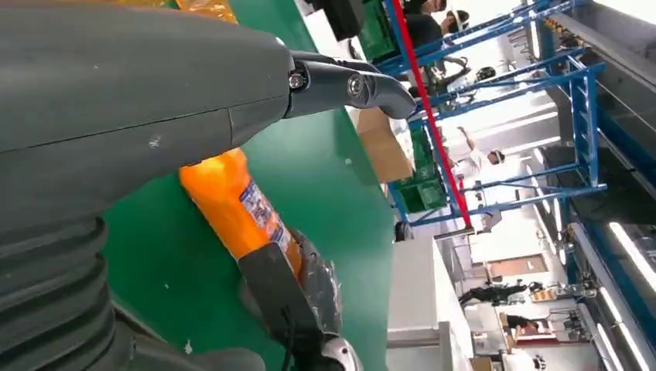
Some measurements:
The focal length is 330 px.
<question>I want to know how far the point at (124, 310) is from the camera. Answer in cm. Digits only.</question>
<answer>30.7</answer>
